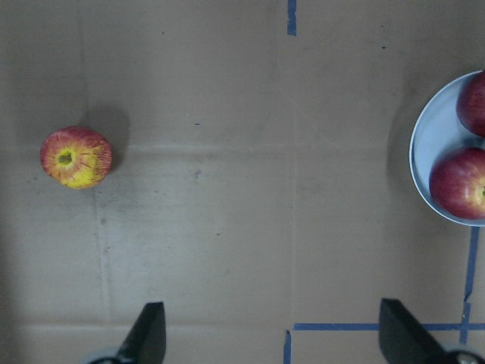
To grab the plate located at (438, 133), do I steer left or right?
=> My answer: right.
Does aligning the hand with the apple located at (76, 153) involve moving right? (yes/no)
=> no
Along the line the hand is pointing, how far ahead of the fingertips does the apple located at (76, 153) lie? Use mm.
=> Approximately 221mm.
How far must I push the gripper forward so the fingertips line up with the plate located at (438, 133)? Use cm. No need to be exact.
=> Looks like 27cm.
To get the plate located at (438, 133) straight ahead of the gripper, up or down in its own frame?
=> You'd move up.
